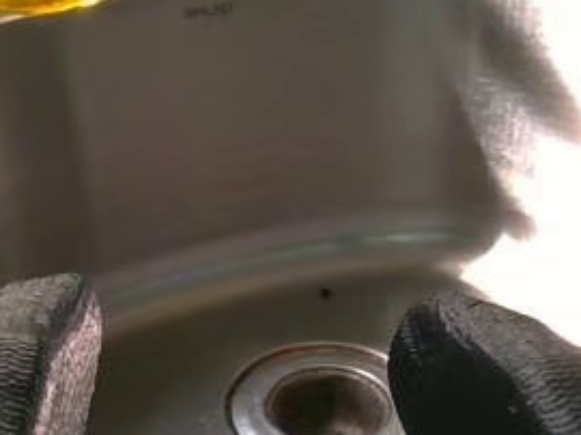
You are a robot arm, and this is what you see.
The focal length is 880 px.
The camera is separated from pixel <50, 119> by 48.0 cm.
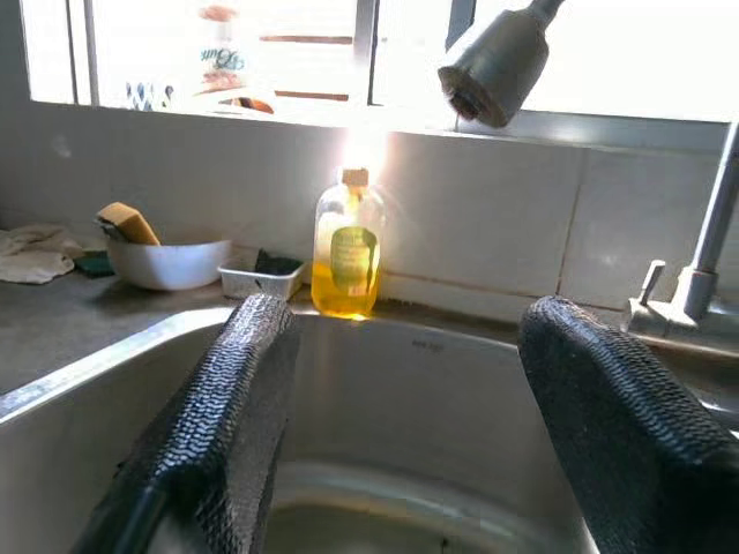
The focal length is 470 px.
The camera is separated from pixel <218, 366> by 6.9 cm.
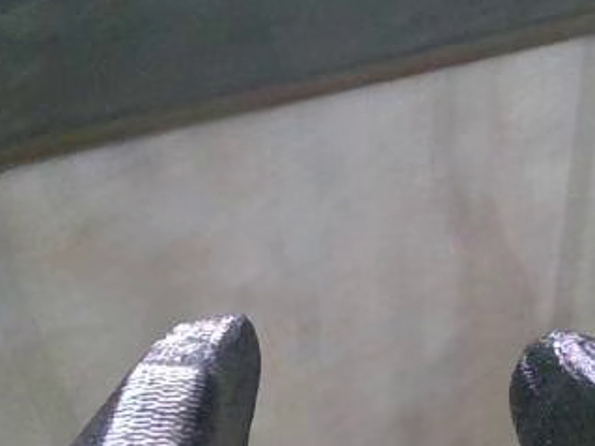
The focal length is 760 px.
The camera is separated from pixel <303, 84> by 41.8 cm.
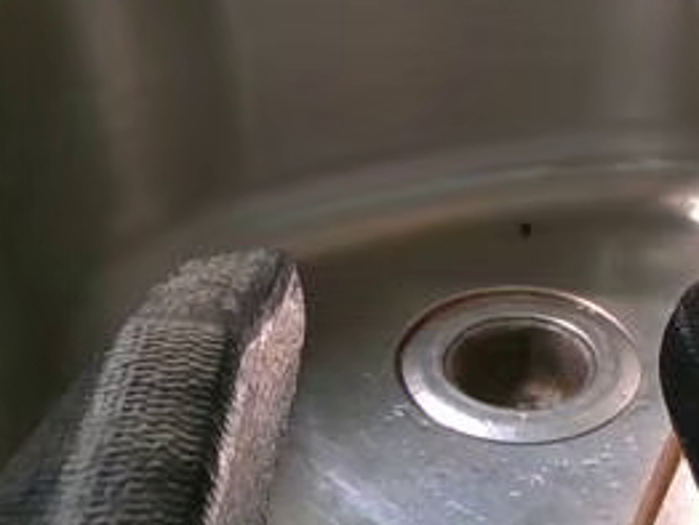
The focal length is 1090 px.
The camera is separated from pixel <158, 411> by 7.1 cm.
